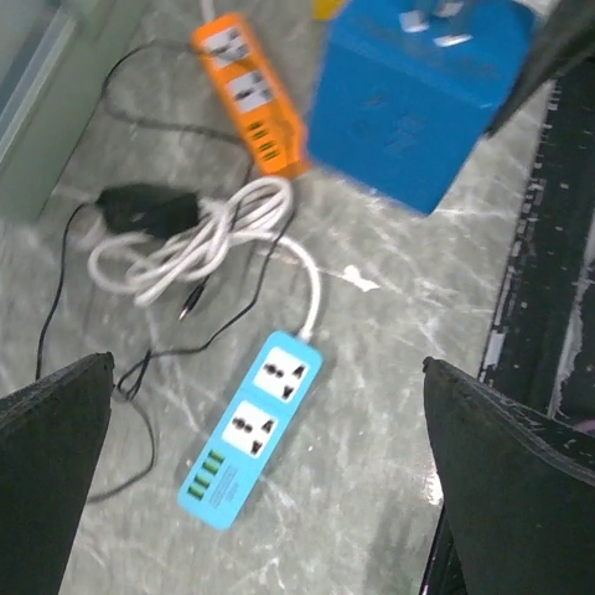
If the two objects switched spots, which would shift right in the camera's view, the black adapter or the orange power strip?
[A] the black adapter [B] the orange power strip
Answer:
A
To tow the orange power strip over to the black adapter, which way should the robot drag it, left or right?
[A] left [B] right
Answer:
A
